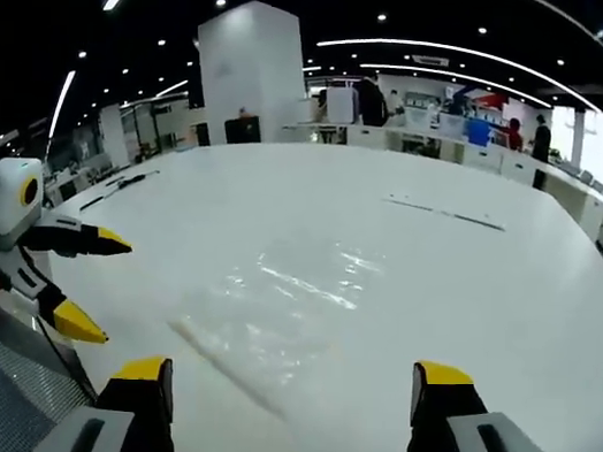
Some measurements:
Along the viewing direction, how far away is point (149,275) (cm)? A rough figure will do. 31 cm
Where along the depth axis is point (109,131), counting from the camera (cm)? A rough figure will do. 407 cm
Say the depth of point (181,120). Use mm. 5062 mm
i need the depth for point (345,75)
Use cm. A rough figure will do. 515 cm
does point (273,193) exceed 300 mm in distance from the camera yes
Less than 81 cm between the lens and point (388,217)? yes
